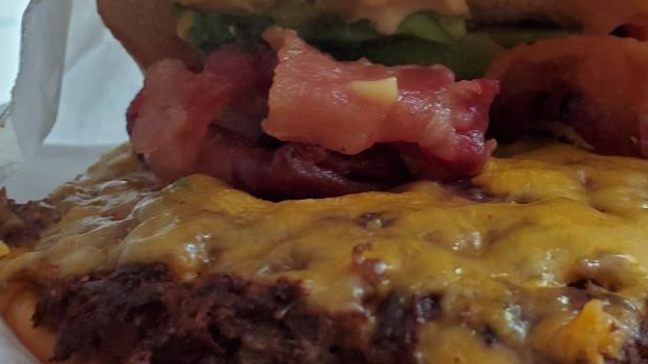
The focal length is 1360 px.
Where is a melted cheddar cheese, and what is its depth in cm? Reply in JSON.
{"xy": [420, 237], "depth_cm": 19.5}
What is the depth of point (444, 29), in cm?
22.6
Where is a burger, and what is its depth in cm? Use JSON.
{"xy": [390, 173], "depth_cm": 22.5}
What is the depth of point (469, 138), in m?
0.22
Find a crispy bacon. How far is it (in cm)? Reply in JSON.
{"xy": [317, 155], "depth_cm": 22.1}
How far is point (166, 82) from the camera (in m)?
0.25
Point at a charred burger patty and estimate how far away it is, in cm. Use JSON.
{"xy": [397, 312], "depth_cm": 18.5}
